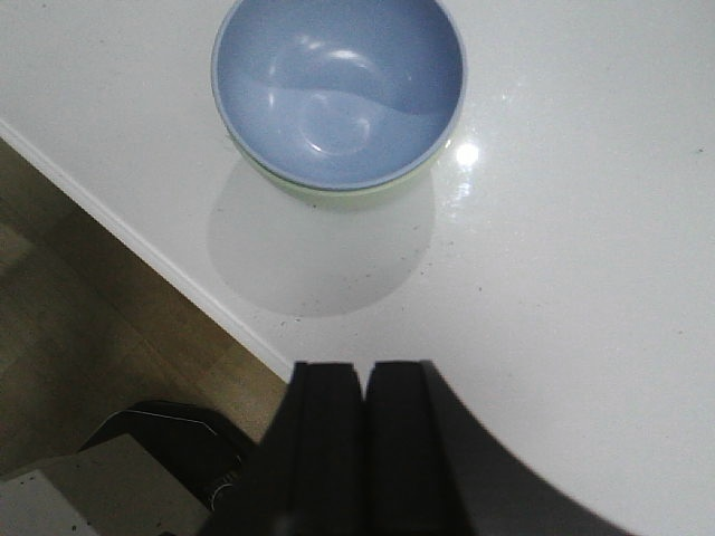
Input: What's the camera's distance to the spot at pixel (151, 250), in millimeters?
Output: 339
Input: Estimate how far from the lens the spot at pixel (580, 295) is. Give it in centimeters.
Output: 31.9
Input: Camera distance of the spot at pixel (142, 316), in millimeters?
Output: 1072
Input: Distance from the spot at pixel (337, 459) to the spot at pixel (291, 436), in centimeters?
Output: 0.9
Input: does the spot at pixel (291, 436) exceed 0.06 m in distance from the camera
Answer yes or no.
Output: Yes
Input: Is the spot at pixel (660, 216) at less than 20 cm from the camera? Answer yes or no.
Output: No
